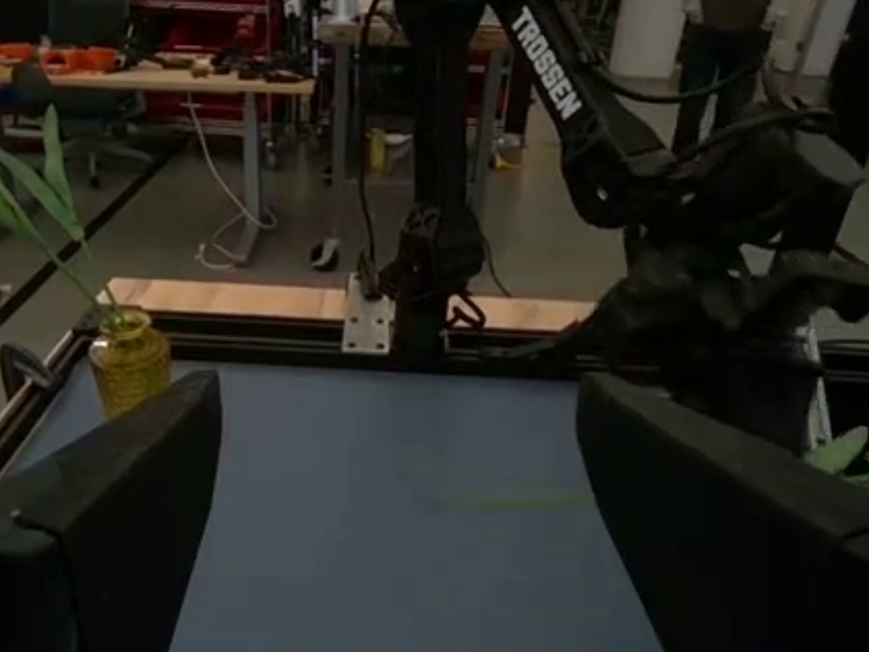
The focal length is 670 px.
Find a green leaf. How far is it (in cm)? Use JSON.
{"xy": [63, 212], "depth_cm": 58.1}
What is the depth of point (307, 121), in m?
3.783
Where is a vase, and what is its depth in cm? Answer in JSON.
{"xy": [131, 348], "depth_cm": 59.2}
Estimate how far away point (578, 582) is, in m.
0.483
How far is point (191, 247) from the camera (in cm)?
300.3
